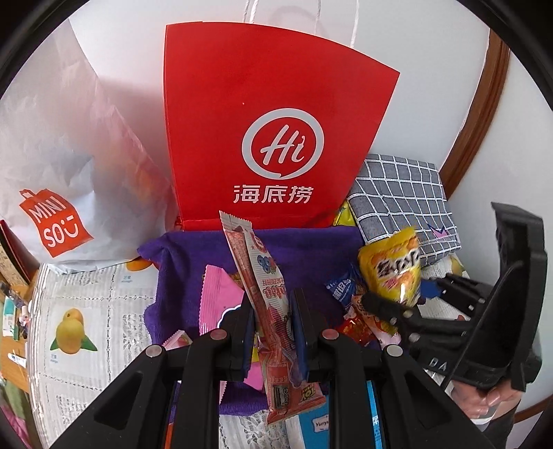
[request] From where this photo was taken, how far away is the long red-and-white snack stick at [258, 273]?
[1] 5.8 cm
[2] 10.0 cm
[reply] 2
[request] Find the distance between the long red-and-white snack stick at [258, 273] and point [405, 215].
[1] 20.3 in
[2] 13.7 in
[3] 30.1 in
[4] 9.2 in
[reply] 2
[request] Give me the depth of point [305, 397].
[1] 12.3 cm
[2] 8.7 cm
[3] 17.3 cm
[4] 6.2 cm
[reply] 2
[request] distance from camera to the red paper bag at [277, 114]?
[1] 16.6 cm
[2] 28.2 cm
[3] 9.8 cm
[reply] 1
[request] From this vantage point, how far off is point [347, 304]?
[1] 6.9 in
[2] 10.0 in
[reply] 2
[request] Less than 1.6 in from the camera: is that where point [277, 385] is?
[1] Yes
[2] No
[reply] 2
